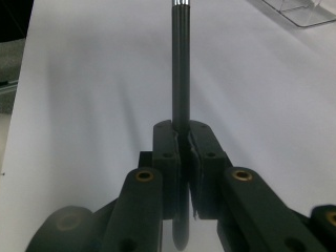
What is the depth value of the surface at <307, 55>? In this image, the depth of the surface at <307, 55> is roughly 24.5 centimeters.
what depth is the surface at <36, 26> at From where the picture was taken, the surface at <36, 26> is about 30.9 centimeters away.
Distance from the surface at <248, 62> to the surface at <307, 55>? The surface at <307, 55> and the surface at <248, 62> are 6.4 centimeters apart.
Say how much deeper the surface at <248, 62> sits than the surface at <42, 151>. How much farther the surface at <248, 62> is than the surface at <42, 151> from the camera: 5.9 centimeters.
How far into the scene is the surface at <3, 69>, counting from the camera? From the lens, the surface at <3, 69> is about 147.0 centimeters away.
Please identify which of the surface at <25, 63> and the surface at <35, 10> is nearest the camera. Between the surface at <25, 63> and the surface at <35, 10>, the one that comes first in depth is the surface at <25, 63>.
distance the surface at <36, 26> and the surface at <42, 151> The distance separating the surface at <36, 26> and the surface at <42, 151> is roughly 21.9 centimeters.
